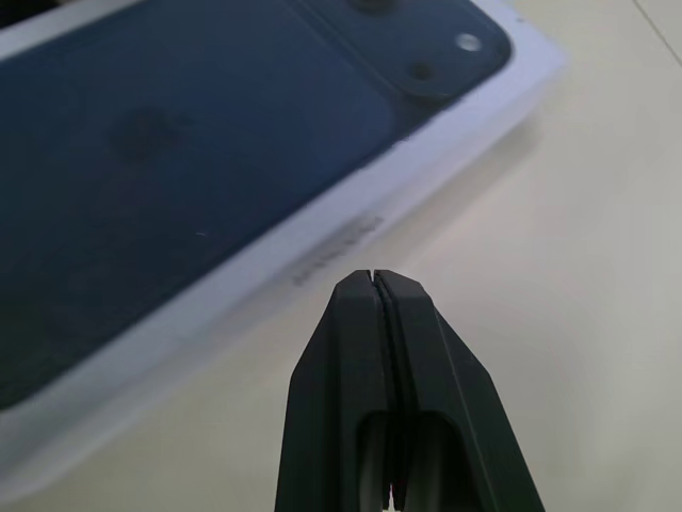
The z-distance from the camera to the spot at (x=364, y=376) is 0.062 m.
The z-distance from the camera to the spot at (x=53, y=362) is 0.082 m.
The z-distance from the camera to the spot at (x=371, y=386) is 0.061 m.
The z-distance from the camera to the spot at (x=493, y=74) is 0.119 m.
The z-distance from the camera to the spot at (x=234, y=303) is 0.090 m.
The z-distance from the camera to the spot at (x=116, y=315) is 0.086 m.
